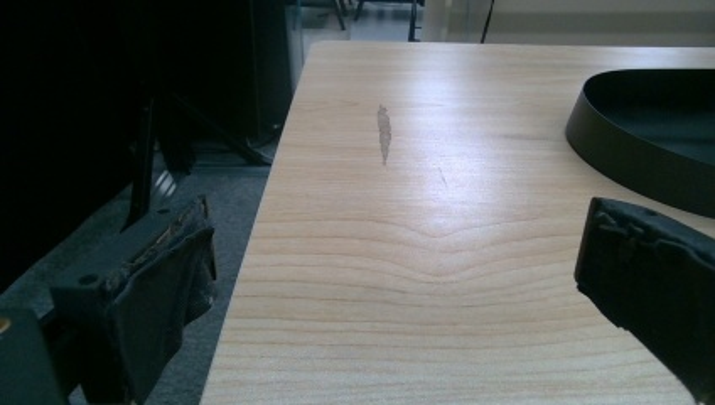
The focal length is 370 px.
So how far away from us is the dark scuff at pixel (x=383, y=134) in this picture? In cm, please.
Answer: Estimated at 27.3 centimetres.
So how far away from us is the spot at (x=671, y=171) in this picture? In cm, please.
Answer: Estimated at 19.9 centimetres.
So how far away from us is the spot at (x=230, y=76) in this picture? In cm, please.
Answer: Estimated at 106.4 centimetres.
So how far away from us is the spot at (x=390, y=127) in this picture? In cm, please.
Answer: Estimated at 28.1 centimetres.
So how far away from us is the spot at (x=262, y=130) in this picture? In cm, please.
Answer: Estimated at 121.2 centimetres.
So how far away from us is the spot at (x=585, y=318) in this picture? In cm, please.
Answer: Estimated at 15.5 centimetres.
